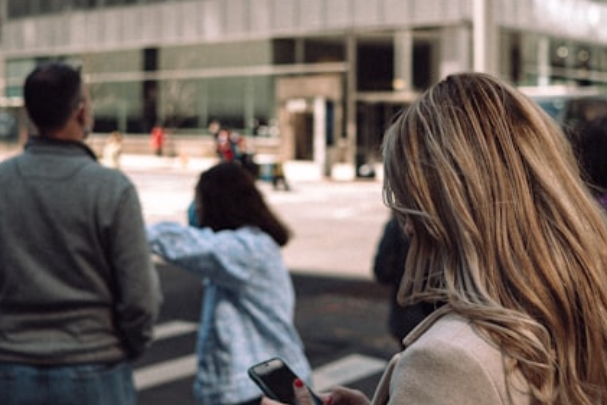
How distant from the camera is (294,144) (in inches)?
1598

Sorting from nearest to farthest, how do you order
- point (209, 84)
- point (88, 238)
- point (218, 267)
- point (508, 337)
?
point (508, 337)
point (88, 238)
point (218, 267)
point (209, 84)

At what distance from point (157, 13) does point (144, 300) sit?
142ft

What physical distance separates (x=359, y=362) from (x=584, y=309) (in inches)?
278

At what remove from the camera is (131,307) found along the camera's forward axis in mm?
3388

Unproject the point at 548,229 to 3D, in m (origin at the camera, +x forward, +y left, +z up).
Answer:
(1.61, -0.40, -0.04)

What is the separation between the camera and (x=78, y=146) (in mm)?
3442

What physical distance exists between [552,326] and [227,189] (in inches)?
103

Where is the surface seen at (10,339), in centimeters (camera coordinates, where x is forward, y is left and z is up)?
(330, 98, -45)

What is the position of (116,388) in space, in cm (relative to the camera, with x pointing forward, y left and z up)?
(341, 64, -63)

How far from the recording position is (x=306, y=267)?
14097 millimetres

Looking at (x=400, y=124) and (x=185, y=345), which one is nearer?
(x=400, y=124)

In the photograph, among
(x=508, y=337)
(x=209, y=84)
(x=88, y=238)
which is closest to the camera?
(x=508, y=337)

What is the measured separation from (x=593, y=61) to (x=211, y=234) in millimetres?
42952

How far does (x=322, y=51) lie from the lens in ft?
131

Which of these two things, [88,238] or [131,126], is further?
[131,126]

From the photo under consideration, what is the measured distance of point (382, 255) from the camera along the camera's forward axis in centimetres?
564

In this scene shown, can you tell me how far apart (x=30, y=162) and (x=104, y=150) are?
136 feet

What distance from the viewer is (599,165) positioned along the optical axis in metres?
3.95

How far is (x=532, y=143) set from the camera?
64.9 inches

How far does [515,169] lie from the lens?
63.9 inches

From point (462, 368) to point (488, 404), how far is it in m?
0.06
